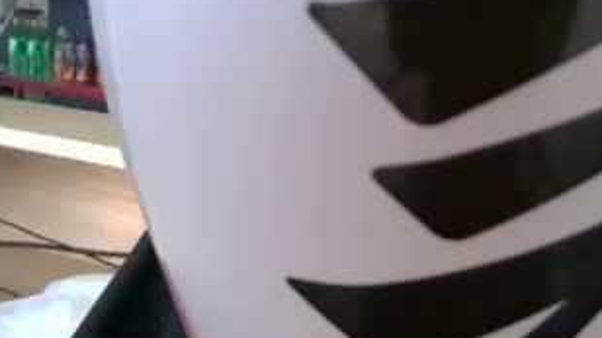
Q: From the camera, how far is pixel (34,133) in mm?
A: Approximately 627 mm.
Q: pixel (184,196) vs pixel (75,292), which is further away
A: Looks like pixel (75,292).
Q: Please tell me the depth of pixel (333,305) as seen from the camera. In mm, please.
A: Roughly 60 mm from the viewpoint.
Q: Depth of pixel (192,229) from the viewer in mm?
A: Around 63 mm.
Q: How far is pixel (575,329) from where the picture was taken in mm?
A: The depth is 60 mm.
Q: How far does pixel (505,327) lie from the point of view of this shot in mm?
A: Pixel (505,327) sits about 59 mm away.
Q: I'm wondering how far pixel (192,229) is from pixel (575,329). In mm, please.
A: Best guess: 38 mm.
